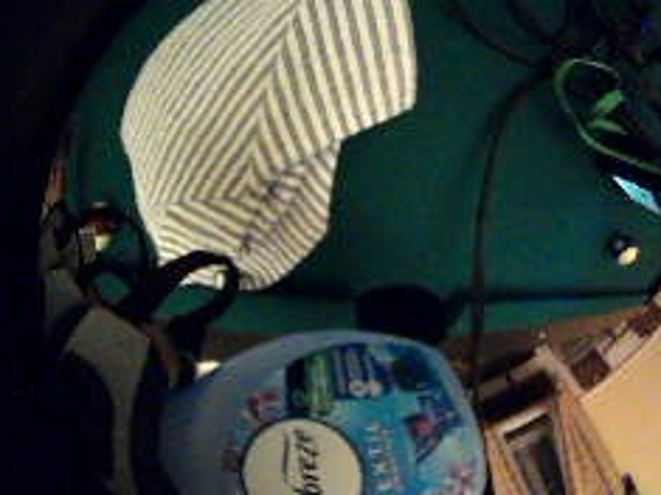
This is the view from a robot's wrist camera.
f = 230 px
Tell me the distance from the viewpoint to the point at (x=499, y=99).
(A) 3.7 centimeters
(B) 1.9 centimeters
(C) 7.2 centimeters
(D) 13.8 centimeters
(D) 13.8 centimeters
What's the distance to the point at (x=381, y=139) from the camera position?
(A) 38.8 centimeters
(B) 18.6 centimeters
(B) 18.6 centimeters
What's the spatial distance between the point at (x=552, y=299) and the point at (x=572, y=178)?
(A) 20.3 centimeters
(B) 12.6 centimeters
(A) 20.3 centimeters
